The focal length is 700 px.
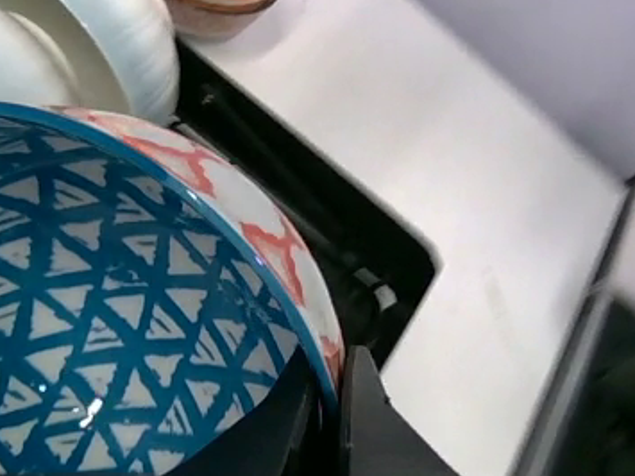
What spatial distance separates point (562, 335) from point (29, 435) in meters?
0.451

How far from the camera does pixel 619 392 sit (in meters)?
0.480

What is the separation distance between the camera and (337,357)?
0.413 feet

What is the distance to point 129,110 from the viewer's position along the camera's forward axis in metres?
0.307

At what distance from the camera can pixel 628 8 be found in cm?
62.8

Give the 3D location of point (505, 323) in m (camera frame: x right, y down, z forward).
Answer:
(0.142, 0.064, 0.520)

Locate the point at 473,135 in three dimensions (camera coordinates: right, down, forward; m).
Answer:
(0.138, -0.091, 0.617)

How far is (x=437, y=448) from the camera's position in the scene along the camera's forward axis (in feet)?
1.446

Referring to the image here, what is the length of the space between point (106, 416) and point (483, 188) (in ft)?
1.499

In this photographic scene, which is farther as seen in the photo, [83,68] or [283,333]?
[83,68]

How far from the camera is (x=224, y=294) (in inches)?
6.66

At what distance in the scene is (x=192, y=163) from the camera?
12.5 centimetres

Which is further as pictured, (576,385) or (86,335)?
(576,385)

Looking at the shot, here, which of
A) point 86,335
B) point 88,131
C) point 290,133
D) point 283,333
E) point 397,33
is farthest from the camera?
point 397,33

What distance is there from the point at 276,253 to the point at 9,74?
18.2 cm

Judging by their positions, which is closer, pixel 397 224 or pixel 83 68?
pixel 83 68

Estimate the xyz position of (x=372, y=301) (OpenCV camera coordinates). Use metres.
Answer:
(0.034, 0.038, 0.419)

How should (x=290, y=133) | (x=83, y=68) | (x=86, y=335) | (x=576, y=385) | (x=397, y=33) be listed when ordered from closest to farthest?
(x=86, y=335)
(x=83, y=68)
(x=290, y=133)
(x=576, y=385)
(x=397, y=33)

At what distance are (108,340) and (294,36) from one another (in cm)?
43.7

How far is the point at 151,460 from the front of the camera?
179mm

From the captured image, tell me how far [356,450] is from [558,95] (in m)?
0.691

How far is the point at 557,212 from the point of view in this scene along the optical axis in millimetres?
617

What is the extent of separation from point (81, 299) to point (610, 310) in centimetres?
49.0
